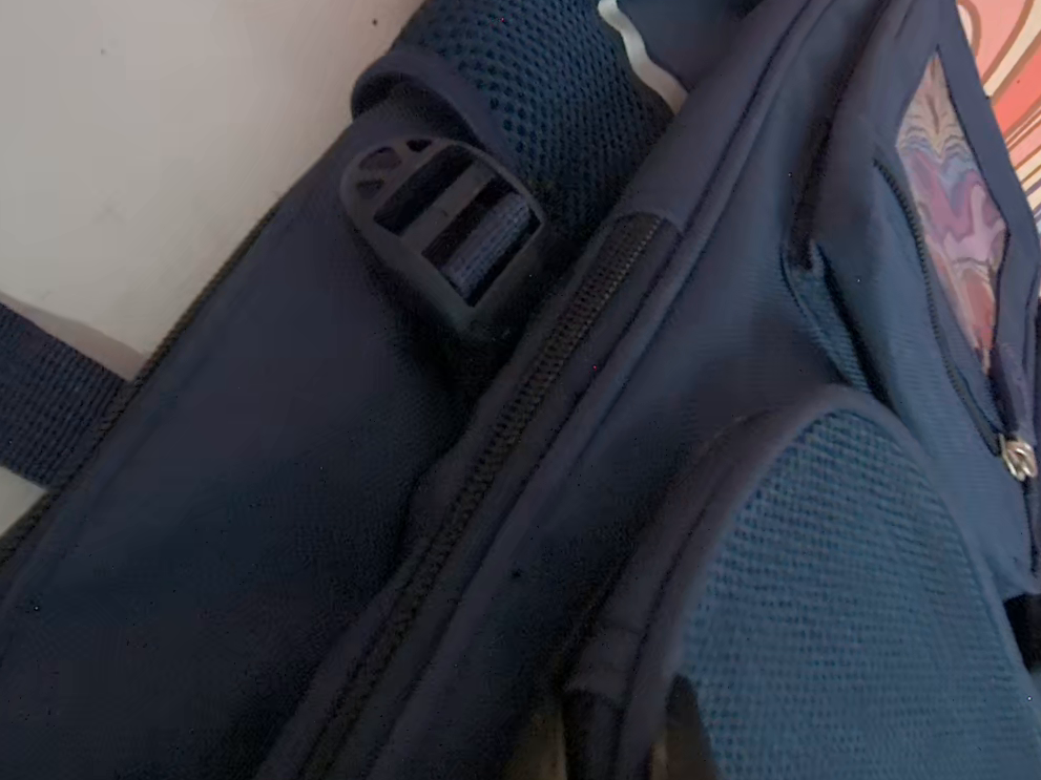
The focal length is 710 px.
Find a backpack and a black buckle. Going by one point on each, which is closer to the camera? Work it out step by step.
Backpack: at (574, 601), depth ≈ 10.3 cm
Black buckle: at (448, 215), depth ≈ 13.6 cm
Compare the depths: 10.3 < 13.6
Closer: backpack
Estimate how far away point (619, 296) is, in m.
0.122
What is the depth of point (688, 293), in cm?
13.0
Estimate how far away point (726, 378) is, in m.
0.135
